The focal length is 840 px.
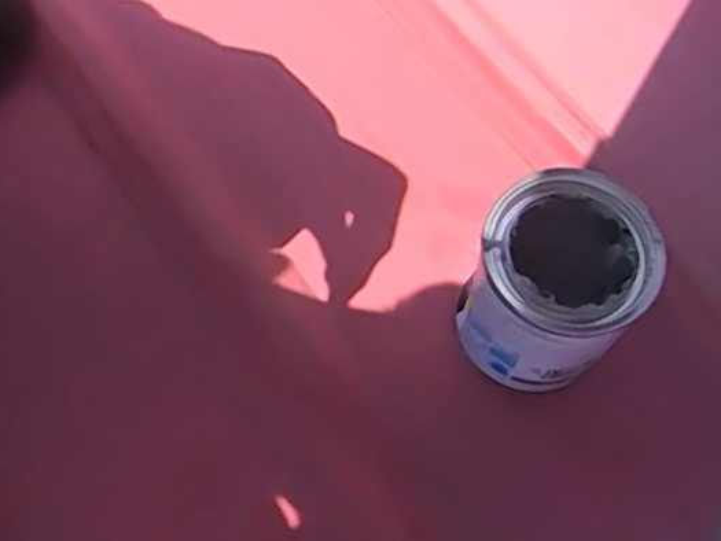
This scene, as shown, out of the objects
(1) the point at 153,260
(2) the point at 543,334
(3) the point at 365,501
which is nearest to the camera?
(2) the point at 543,334

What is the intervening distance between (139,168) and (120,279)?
68mm

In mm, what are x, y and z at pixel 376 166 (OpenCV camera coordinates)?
(10, -64, 520)

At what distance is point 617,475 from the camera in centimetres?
44.9

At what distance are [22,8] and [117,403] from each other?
0.26 m

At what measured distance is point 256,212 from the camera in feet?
1.64

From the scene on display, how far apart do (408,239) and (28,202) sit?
22.7 centimetres

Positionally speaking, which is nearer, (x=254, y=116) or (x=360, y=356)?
(x=360, y=356)

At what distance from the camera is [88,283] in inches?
18.97

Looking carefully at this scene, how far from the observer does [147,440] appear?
456 mm

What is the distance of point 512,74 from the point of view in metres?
0.52

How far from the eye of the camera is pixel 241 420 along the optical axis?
0.46 metres

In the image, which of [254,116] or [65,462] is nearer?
[65,462]

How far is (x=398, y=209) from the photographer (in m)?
0.51

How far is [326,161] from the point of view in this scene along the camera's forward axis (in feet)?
1.70

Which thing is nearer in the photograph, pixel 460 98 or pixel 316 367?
pixel 316 367

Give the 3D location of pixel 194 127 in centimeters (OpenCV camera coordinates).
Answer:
(-10.2, -8.8, 51.8)

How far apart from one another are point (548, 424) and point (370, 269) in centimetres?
13.4

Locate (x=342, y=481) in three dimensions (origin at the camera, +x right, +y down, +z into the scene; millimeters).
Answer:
(-9, 111, 442)

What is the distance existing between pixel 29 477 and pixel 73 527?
3.6cm

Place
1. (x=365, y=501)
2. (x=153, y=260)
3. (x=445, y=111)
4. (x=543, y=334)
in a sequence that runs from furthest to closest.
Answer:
1. (x=445, y=111)
2. (x=153, y=260)
3. (x=365, y=501)
4. (x=543, y=334)

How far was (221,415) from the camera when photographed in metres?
0.46

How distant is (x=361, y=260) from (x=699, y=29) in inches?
11.41
